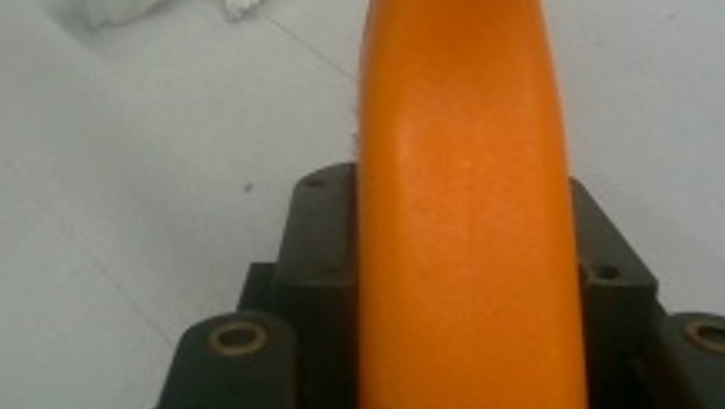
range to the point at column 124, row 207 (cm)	21.0
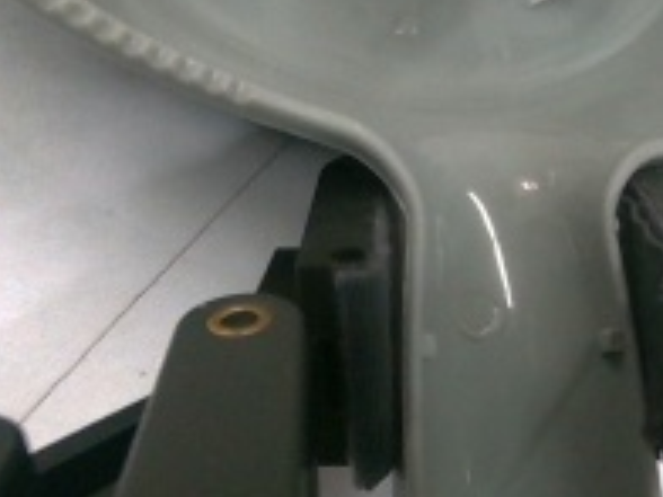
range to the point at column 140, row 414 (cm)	8.0
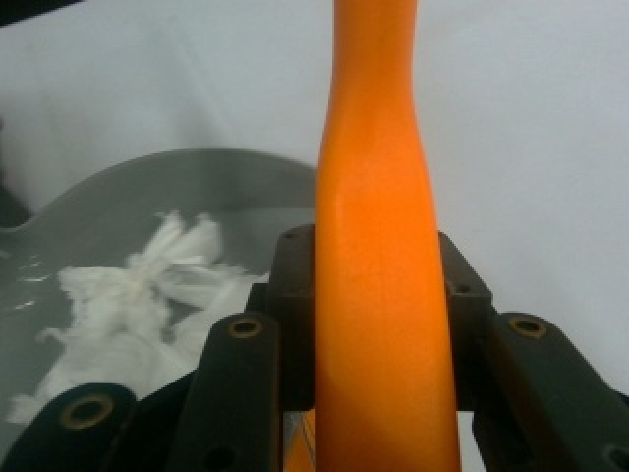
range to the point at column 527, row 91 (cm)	24.1
